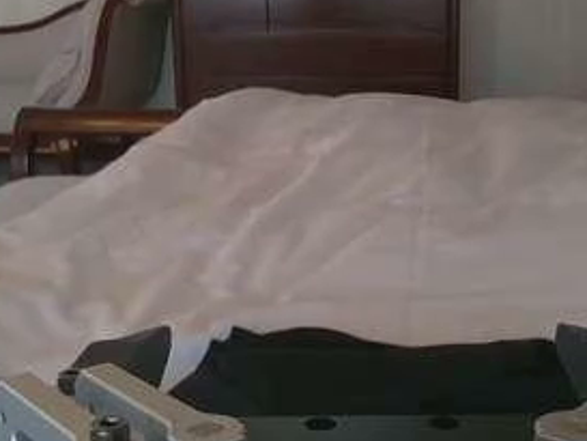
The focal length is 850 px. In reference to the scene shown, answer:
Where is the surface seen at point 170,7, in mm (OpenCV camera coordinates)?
(-492, -859, 3361)

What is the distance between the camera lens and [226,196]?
42.58 inches

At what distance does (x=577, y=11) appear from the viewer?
351.4 cm

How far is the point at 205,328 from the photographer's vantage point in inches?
27.67

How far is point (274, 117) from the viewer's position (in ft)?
5.37

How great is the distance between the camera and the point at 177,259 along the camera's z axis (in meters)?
0.88

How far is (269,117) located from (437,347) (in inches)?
42.95

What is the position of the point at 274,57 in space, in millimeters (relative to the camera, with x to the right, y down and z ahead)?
(-76, -649, 3312)

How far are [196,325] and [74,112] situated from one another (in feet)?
4.51

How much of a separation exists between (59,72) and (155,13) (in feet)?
1.46

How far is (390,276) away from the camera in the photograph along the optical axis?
0.81m

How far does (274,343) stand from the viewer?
63.6 cm

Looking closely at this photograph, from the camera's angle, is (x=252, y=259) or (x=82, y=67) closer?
(x=252, y=259)

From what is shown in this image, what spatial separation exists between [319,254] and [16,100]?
286.4 cm

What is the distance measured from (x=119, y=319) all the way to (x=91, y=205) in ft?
1.01

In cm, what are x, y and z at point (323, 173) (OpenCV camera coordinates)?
(4.2, -6.7, 117.4)

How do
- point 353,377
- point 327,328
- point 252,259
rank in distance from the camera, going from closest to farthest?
point 353,377
point 327,328
point 252,259

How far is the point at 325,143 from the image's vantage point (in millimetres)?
1366

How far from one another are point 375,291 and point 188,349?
195 millimetres

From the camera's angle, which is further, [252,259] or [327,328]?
[252,259]

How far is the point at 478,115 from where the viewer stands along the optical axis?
5.175 ft

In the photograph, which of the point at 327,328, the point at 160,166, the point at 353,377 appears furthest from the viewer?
the point at 160,166
